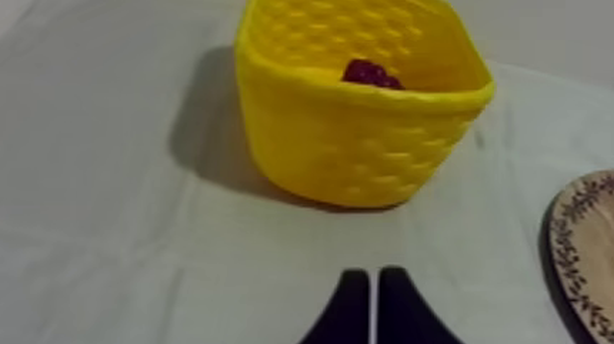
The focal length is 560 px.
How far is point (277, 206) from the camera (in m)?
0.411
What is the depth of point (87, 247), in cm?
33.6
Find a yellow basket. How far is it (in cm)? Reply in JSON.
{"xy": [337, 146], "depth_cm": 37.5}
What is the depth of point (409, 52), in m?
0.552
